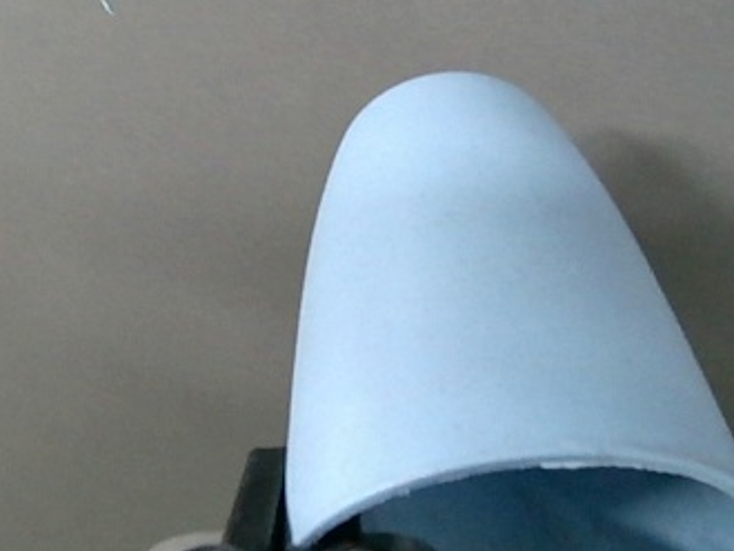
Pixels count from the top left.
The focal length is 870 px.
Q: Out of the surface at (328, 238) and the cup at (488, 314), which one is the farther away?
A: The surface at (328, 238) is more distant.
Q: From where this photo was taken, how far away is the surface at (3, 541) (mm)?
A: 448 millimetres from the camera.
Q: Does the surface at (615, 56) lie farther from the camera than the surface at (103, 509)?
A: No.
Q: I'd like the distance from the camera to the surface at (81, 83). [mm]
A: Maybe 345 millimetres.
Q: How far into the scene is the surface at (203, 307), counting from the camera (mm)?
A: Close to 327 millimetres.
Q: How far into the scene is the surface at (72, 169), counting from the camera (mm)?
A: The camera is 358 millimetres from the surface at (72, 169).
